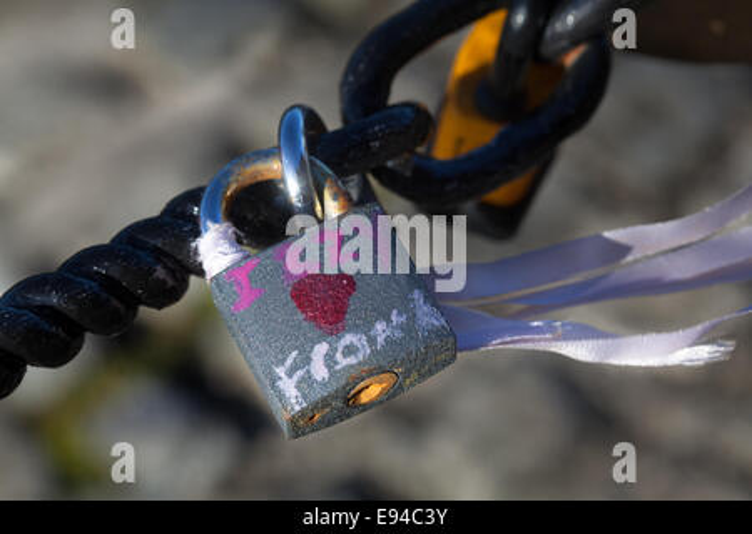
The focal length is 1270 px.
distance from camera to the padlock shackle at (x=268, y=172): 27.2 centimetres.
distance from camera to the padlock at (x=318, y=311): 25.3 centimetres.
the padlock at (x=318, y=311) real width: 3.8 centimetres.
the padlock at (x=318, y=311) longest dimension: 5.6 centimetres.
